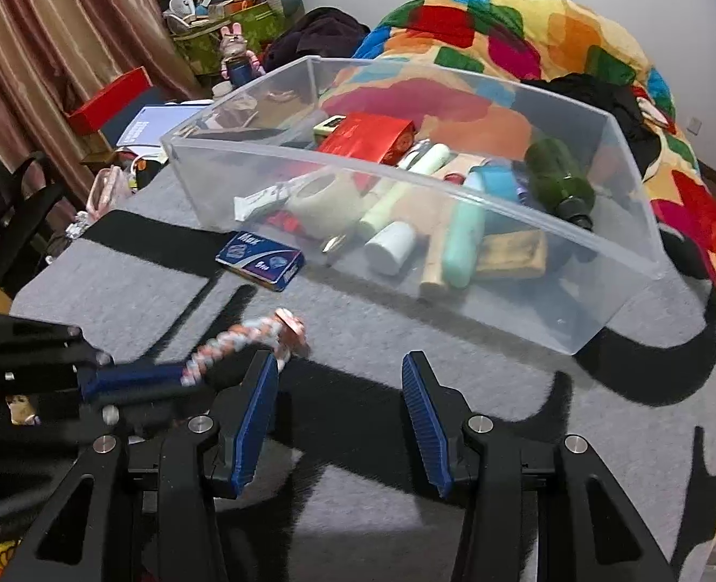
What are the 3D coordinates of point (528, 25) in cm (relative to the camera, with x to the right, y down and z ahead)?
(41.4, -60.9, 51.4)

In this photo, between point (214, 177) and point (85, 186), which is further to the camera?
point (85, 186)

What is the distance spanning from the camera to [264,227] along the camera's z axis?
0.186 m

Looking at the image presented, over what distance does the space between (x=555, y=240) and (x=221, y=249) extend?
0.188 m

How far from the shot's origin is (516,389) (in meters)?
0.136

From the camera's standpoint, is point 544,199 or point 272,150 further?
point 544,199

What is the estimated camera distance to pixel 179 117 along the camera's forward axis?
2.323 ft

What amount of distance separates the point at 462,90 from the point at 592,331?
187 mm

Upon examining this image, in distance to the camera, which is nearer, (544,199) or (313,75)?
(544,199)

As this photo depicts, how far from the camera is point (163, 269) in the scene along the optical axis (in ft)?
0.647

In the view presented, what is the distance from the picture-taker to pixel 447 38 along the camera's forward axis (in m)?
0.557

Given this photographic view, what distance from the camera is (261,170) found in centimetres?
14.6

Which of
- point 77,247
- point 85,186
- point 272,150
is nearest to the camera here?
point 272,150

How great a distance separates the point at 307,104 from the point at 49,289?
0.933 feet

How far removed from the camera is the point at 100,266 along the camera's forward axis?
0.204m

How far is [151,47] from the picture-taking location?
44.89 inches

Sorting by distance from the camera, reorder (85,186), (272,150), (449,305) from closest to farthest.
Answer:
(272,150)
(449,305)
(85,186)

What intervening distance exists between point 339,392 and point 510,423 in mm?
77

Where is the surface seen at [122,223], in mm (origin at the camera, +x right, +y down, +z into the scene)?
(-200, -57, 229)

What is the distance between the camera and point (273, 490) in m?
0.116

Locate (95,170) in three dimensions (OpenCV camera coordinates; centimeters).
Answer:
(-90.4, -41.4, 83.3)

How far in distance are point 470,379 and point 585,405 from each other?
6.4 cm

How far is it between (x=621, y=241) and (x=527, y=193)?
0.068 metres
